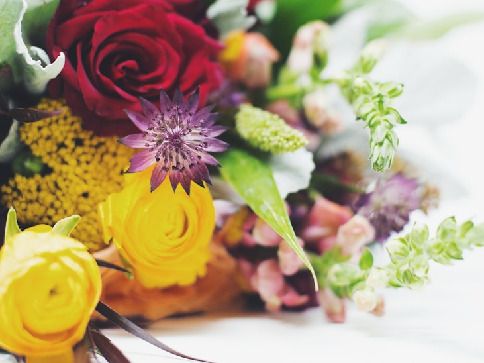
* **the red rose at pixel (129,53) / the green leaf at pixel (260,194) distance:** 7.1 centimetres
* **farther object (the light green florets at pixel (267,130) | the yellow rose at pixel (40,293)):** the light green florets
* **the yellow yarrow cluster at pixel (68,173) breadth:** 5.0 centimetres
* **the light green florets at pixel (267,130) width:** 1.5 centimetres
